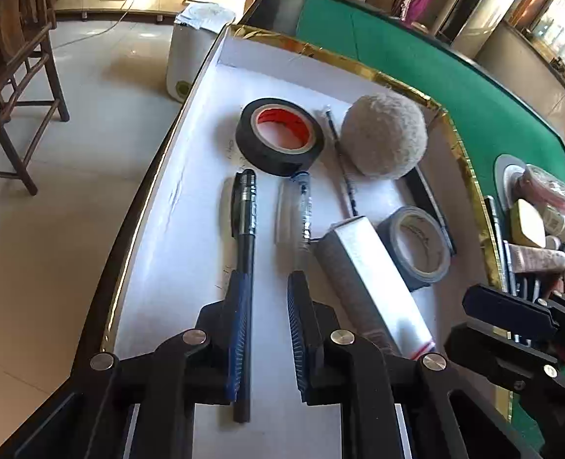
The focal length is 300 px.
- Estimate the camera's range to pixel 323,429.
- That's 13.8 cm.
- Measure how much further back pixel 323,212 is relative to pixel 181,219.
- It's 4.0 cm deeper.
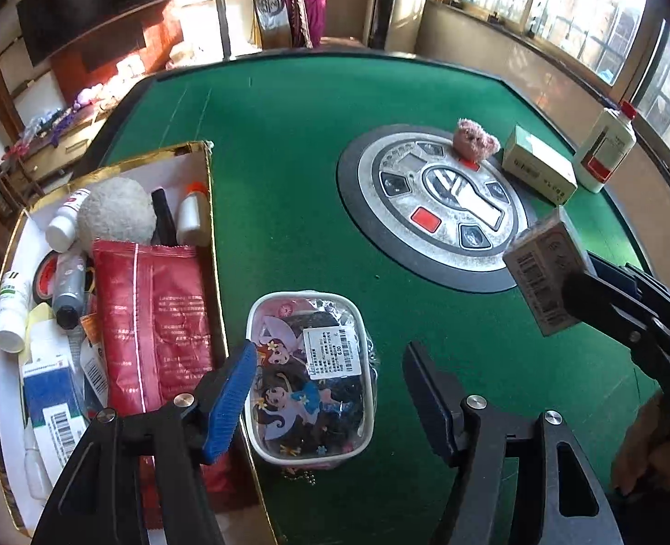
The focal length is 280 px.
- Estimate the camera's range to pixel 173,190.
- That's 22.9 cm.
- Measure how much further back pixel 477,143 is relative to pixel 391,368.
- It's 9.7 cm deeper.
